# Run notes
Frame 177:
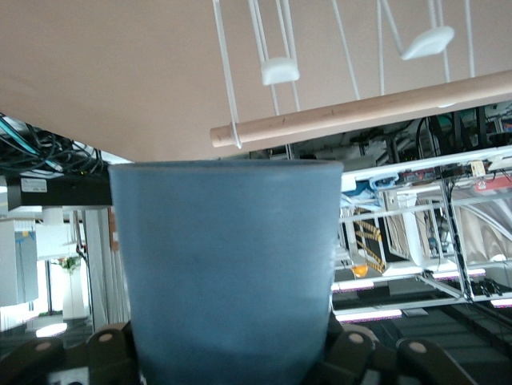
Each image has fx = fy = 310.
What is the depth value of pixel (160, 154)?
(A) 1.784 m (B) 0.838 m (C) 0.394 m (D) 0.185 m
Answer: B
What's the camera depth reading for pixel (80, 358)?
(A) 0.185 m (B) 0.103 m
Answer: B
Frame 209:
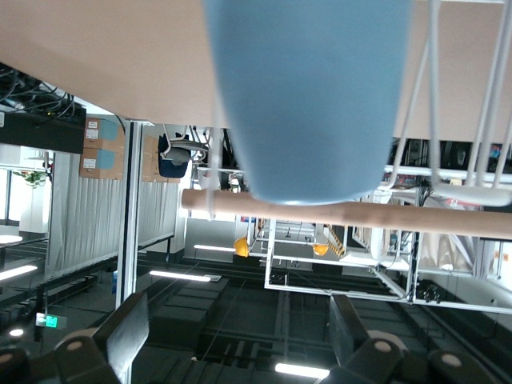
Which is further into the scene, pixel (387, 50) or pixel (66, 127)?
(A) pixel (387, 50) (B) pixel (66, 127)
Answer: B
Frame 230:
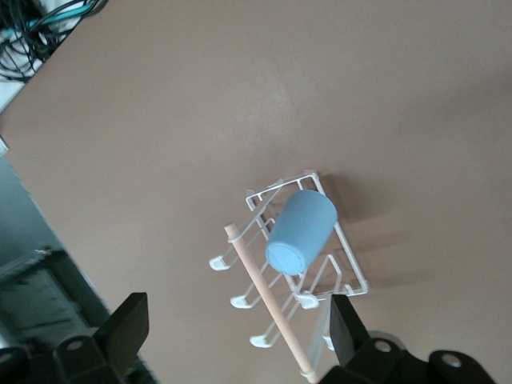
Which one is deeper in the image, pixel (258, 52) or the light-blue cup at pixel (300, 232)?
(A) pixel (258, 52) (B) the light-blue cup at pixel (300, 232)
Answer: A
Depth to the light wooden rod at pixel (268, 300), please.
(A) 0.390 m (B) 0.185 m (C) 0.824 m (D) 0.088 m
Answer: A
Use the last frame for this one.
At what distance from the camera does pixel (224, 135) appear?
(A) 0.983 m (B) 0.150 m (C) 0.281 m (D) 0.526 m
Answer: D
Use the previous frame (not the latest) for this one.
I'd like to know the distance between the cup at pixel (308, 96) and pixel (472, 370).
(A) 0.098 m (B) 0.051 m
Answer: A
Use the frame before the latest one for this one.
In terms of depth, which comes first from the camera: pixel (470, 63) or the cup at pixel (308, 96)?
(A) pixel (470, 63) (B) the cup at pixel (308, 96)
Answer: B
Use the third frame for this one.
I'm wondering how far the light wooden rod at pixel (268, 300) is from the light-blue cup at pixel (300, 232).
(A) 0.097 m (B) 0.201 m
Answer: A
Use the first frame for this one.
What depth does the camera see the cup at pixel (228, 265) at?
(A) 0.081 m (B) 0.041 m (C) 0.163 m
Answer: A
